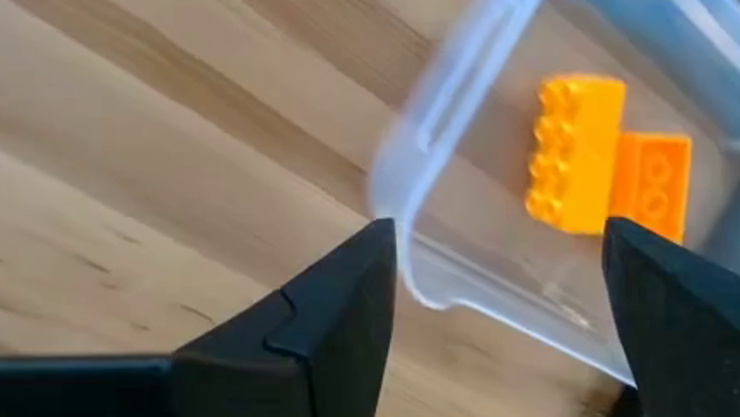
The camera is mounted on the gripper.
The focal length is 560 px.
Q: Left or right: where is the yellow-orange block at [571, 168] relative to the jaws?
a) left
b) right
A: b
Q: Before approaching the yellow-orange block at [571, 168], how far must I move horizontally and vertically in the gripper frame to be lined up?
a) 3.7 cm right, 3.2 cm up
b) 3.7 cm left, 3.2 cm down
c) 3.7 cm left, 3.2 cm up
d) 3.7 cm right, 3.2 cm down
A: d
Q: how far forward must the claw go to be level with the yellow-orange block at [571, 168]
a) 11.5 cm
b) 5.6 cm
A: a
